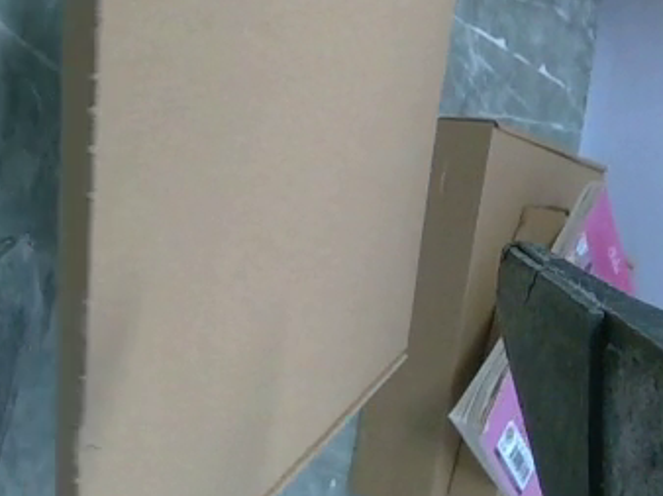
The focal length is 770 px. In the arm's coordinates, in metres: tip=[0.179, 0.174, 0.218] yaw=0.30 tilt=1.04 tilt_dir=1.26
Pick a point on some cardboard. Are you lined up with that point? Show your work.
Cardboard: at (489, 173)
Spot straight below the gripper: (159, 219)
Gap right in the picture ≈ 0.329 m
Gap up in the picture ≈ -0.025 m (measured parallel to the ground, though from here the point appears above the landing spot)
Picture right, in the arm's axes = (cos(yaw), sin(yaw)) = (cos(0.30), sin(0.30)) = (0.955, 0.296)
Picture up, in the arm's axes = (-sin(yaw), cos(yaw)) = (-0.296, 0.955)
Move = gap right · picture right + gap up · picture up = 0.329 · (0.955, 0.296) + (-0.025) · (-0.296, 0.955) = (0.322, 0.074) m
Goal = tip + move = (0.179, 0.174) + (0.322, 0.074) = (0.501, 0.248) m
Distance to move = √(0.322² + 0.074²) = 0.330 m
Lined up (within 0.02 m)? 0.330 ≥ 0.02, so no
